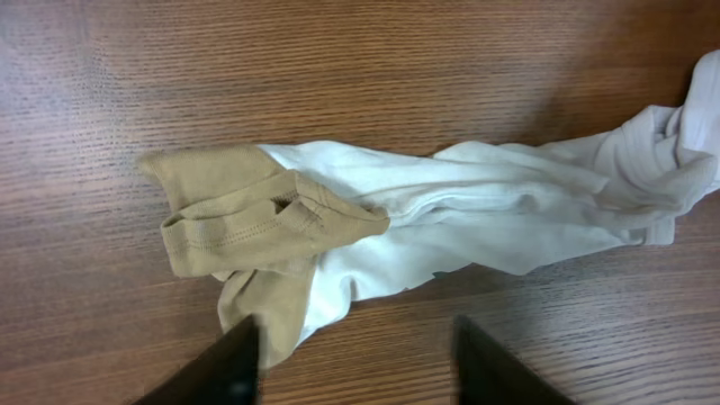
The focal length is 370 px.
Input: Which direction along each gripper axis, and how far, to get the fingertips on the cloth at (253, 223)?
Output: 0.055 m to the left / 0.021 m down / 0.096 m forward.
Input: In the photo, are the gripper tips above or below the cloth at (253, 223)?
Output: Below.
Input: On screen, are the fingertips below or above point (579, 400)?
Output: Above.
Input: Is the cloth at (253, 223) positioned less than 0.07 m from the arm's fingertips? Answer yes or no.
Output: No.
